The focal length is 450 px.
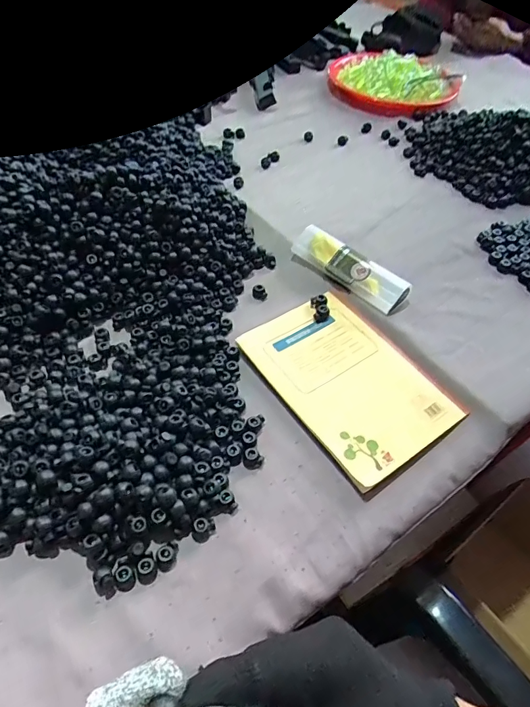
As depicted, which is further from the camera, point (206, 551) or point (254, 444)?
point (254, 444)

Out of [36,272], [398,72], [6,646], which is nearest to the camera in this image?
[6,646]

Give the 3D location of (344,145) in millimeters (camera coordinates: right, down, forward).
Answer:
(138, -362, 788)

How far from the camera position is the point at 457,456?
16.57 inches

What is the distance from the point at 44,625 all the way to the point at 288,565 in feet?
0.597

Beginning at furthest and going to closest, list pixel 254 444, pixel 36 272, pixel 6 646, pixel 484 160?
pixel 484 160
pixel 36 272
pixel 254 444
pixel 6 646

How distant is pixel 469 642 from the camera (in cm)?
36.1

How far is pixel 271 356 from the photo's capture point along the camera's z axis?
0.479m

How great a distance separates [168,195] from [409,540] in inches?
26.18

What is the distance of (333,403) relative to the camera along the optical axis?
1.478 ft

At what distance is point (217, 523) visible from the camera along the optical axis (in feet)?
1.245

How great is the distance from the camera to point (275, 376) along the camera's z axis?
18.64 inches

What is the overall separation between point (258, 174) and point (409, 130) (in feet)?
1.036

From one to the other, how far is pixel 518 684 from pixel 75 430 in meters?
0.404

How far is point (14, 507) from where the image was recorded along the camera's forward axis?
0.357m

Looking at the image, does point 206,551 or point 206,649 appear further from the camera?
point 206,551

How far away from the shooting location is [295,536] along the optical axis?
375 mm

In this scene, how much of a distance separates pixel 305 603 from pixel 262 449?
0.132 m

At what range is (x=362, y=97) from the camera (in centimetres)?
89.2

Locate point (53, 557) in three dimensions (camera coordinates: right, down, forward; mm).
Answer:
(-166, 161, 356)

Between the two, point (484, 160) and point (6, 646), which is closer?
point (6, 646)

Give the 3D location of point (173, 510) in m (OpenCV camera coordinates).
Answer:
(-0.073, 0.125, 0.361)

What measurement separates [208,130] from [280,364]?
527mm
